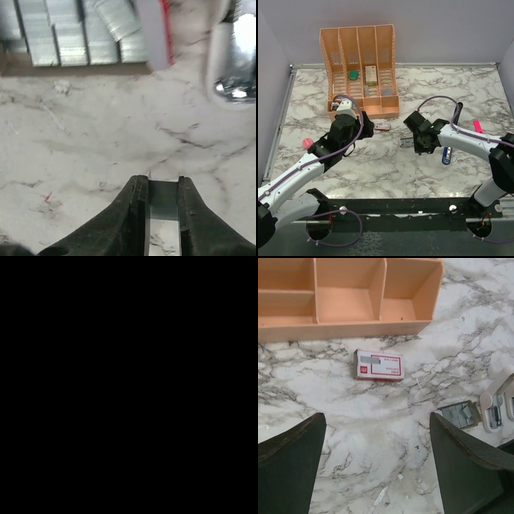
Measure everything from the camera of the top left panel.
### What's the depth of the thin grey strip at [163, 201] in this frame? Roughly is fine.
15 centimeters

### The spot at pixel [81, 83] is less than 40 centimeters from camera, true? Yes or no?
Yes

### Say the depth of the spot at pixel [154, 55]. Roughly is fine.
15 centimeters

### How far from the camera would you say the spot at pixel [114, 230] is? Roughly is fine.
9 centimeters

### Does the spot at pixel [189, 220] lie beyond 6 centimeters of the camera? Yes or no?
Yes

